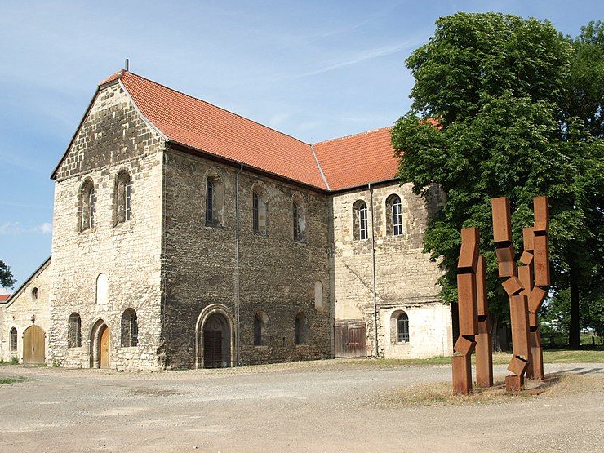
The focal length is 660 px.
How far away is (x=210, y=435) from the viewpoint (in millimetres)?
8830

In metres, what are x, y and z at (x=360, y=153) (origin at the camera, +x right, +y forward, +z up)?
(2.99, 33.86, 3.76)

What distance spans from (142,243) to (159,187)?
2.15 meters

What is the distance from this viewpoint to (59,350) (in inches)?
1044

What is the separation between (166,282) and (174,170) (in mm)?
4135

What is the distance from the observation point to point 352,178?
32.1 m

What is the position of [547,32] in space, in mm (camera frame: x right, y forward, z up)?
(9447, 25508, 7483)

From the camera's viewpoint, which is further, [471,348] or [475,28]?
[475,28]

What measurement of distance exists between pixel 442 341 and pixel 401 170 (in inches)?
294

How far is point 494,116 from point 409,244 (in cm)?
756

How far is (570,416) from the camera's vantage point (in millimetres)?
9526

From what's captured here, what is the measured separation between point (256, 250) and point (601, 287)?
1663 centimetres

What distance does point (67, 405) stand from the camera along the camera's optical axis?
12849 mm

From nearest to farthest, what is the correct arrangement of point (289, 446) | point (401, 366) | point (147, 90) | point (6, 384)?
point (289, 446)
point (6, 384)
point (401, 366)
point (147, 90)

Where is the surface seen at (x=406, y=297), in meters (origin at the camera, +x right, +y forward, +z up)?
(4.60, 29.22, -3.14)

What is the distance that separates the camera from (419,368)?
21418mm

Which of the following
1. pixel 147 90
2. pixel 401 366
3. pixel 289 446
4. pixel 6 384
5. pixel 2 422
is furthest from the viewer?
pixel 147 90

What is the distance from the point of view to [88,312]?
25.6 m

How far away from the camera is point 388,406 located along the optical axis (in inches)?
446

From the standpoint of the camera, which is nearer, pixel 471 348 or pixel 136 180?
pixel 471 348

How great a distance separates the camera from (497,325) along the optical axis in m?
27.4

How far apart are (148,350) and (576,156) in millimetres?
17198

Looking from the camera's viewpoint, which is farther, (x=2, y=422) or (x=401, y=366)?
(x=401, y=366)
